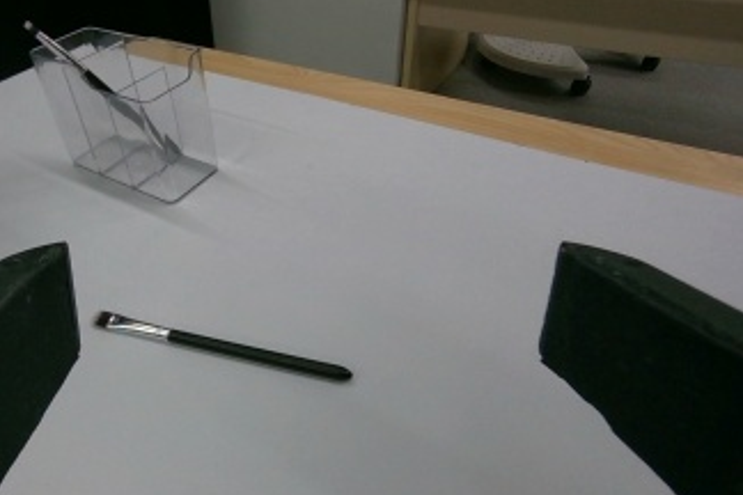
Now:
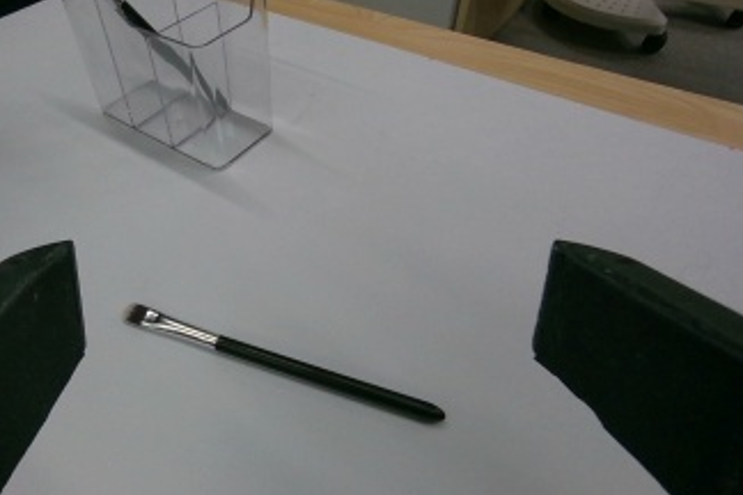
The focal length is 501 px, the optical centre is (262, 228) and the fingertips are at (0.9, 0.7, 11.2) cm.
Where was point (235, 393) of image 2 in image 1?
[185, 373]
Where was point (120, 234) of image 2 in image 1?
[88, 259]
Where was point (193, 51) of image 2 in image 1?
[144, 105]
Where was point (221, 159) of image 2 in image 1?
[174, 194]
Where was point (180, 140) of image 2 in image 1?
[139, 182]
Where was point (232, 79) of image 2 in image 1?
[182, 129]
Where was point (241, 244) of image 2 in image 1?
[192, 260]
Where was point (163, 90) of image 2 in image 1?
[124, 142]
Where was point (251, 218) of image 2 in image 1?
[200, 240]
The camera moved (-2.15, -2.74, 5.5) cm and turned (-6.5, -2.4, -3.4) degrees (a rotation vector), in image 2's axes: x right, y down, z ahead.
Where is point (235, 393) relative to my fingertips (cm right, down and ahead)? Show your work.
Same point in image 1: (185, 373)
Lens distortion: small
Corrected for the turn = (185, 373) rotated by (6.5, 2.4, 3.4) degrees = (201, 308)
Parallax in y = 308 - 393 = -85 px
Pixels from centre = 308 - 228 = 80 px
Depth = (focal length * move down - pixels from centre * move ahead) / parallax = (501 * (-2.74) - 80 * 5.5) / (-85) = (-1372.74 - 440) / (-85) = -1812.74 / (-85) = 21.3 cm
Right of the camera = (x - centre x) * depth / focal length = (235 - 262) * 21.3 / 501 = -1.1 cm
Down from the camera = (y - centre y) * depth / focal length = (393 - 228) * 21.3 / 501 = 7.0 cm
Offset = (right, down, depth) - fingertips = (-1.1, 7.0, 21.3) - (0.9, 0.7, 11.2) = (-2.0, 6.3, 10.1) cm
Would closing now pinch that exact spot? no
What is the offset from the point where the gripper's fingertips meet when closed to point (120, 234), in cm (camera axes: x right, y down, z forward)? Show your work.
Same point in image 1: (88, 259)
Lens distortion: small
Corrected for the turn = (88, 259) rotated by (6.5, 2.4, 3.4) degrees = (111, 192)
Parallax in y = 192 - 234 = -42 px
Pixels from centre = 192 - 228 = -36 px
Depth = (focal length * move down - pixels from centre * move ahead) / parallax = (501 * (-2.74) - (-36) * 5.5) / (-42) = (-1372.74 - (-198)) / (-42) = -1174.74 / (-42) = 28.0 cm
Right of the camera = (x - centre x) * depth / focal length = (120 - 262) * 28.0 / 501 = -7.9 cm
Down from the camera = (y - centre y) * depth / focal length = (234 - 228) * 28.0 / 501 = 0.3 cm
Offset = (right, down, depth) - fingertips = (-7.9, 0.3, 28.0) - (0.9, 0.7, 11.2) = (-8.8, -0.4, 16.8) cm
Would closing now pinch that exact spot? no
